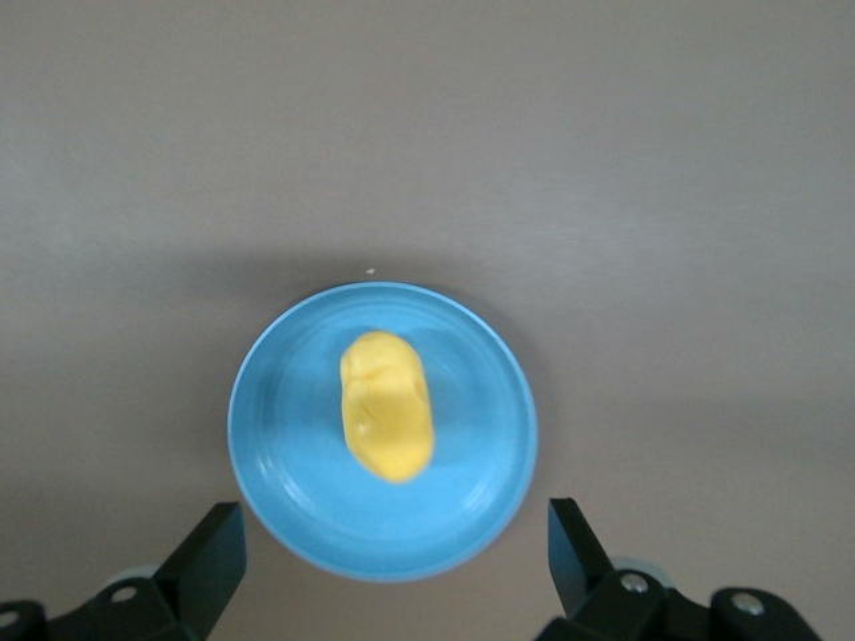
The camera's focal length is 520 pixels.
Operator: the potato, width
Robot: 2.1 in.
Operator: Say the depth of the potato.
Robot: 12.1 in.
